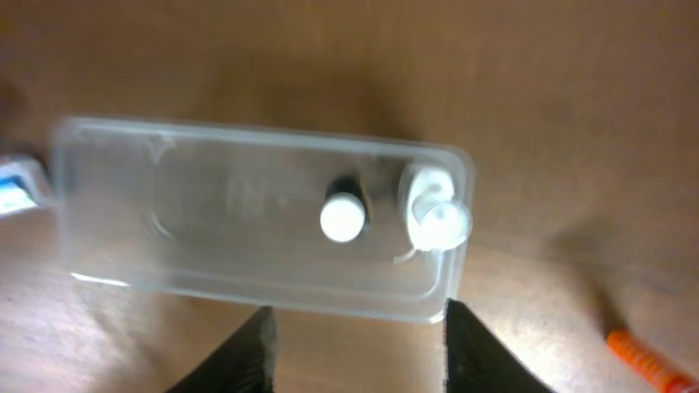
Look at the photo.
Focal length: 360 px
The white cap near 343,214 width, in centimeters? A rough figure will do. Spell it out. Three centimetres
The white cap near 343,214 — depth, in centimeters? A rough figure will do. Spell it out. Twenty-four centimetres
